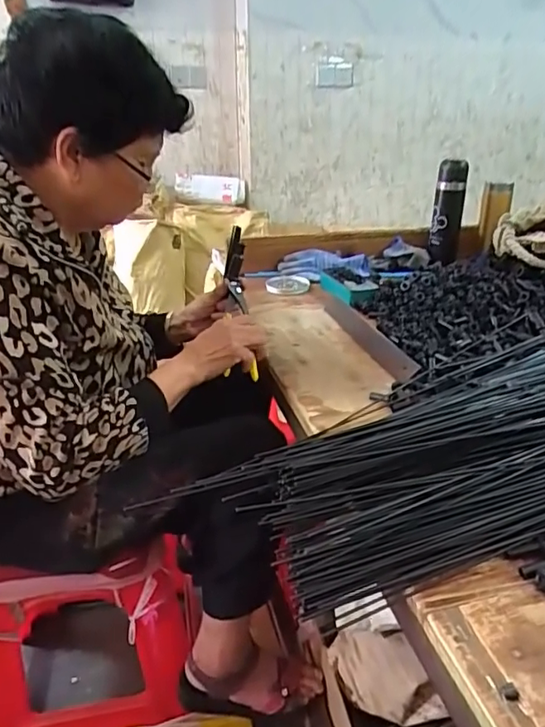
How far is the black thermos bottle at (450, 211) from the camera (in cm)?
127.8
